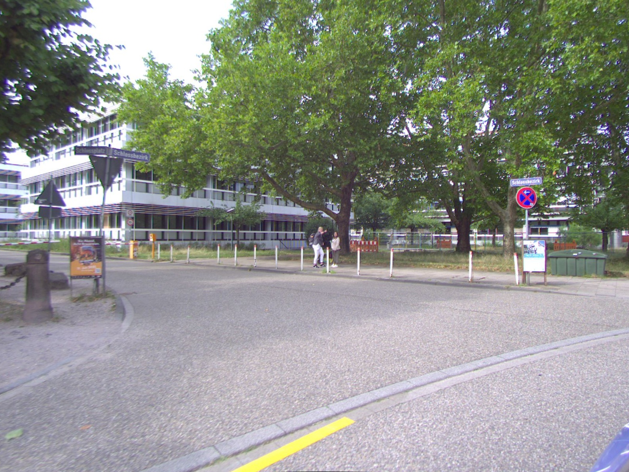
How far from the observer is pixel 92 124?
750 centimetres

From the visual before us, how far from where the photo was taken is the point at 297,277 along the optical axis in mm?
13183

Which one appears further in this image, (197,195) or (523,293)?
(197,195)

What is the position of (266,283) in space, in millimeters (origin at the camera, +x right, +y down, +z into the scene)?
(-1412, 1332, 11524)

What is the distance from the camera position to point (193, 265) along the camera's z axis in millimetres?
18991

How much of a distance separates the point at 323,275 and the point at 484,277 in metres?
5.45

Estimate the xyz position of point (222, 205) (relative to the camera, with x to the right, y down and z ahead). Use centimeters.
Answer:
(-853, -273, 3640)

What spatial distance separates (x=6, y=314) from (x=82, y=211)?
30.5 meters

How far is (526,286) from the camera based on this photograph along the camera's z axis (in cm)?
1031

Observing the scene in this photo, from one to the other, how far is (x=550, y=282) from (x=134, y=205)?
92.8 feet

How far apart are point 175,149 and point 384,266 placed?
34.0 ft

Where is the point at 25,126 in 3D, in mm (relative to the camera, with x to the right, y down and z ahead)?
(-5353, -1951, 7347)

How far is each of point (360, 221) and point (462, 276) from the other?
45.6 m

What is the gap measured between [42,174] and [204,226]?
18.7m

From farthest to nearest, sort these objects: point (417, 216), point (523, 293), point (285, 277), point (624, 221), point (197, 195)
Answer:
point (417, 216), point (624, 221), point (197, 195), point (285, 277), point (523, 293)

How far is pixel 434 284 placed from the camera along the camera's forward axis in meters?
11.3

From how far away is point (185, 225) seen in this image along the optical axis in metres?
38.1

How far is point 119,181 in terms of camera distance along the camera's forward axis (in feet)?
104

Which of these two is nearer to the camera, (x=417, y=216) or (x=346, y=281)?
(x=346, y=281)

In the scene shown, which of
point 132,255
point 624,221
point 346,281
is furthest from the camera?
point 624,221

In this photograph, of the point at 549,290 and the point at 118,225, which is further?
the point at 118,225

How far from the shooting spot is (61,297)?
8568mm

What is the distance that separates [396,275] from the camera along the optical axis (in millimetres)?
13013
